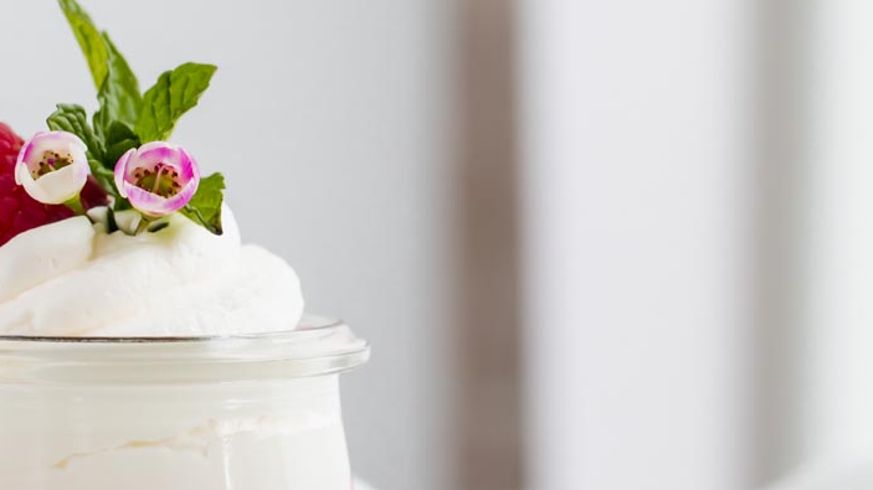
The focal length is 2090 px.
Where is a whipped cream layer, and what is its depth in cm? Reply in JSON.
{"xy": [107, 465], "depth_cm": 24.7}
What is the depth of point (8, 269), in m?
0.259
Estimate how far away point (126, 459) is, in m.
0.247
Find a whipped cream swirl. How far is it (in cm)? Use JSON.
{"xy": [119, 285], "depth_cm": 25.6}
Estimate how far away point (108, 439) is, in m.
0.247
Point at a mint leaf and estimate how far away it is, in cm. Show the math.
Location: (117, 91)
Edge pixels: (107, 34), (117, 120)
Size in pixels = sqrt((117 - 107)**2 + (120 - 34)**2) = 87 px
Physical size ~ 1.2 cm
Distance from the camera = focal length * physical size / size in pixels = 2090 * 1.2 / 87 = 28.8 cm
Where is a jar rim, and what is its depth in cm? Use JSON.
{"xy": [91, 352], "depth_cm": 24.5}
